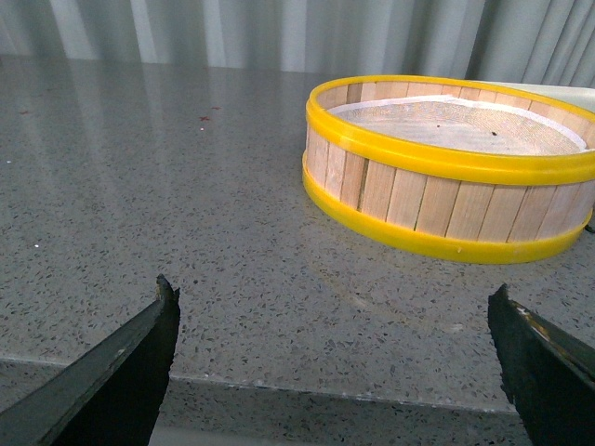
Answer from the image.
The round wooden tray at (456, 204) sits 20.7 centimetres from the camera.
